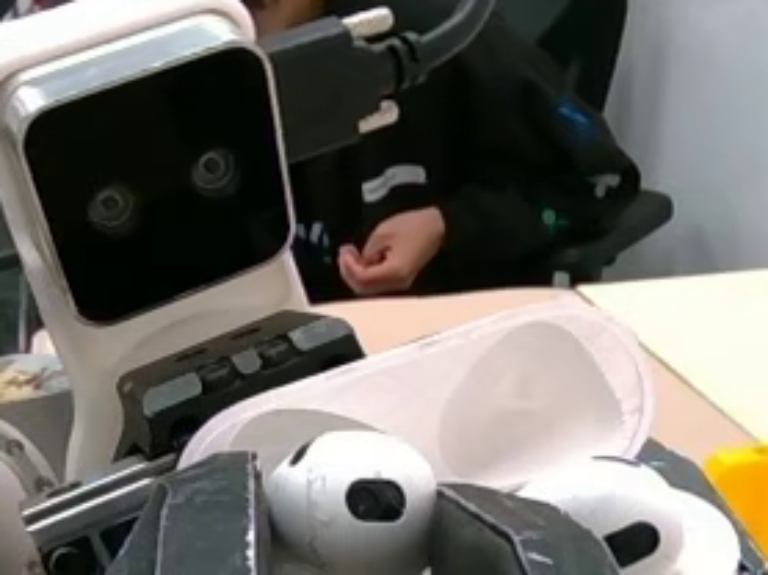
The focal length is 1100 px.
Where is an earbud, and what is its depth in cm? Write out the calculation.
Location: (620, 498)
Opposite edges: (565, 465), (679, 557)
Size in pixels = √((679 - 565)² + (557 - 465)²) = 146 px
Actual size ≈ 1.5 cm
Depth = focal length · actual size / size in pixels = 1100 · 1.5 / 146 = 11.3 cm
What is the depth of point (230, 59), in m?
0.168
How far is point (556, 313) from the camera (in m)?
0.116
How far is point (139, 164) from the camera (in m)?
0.169
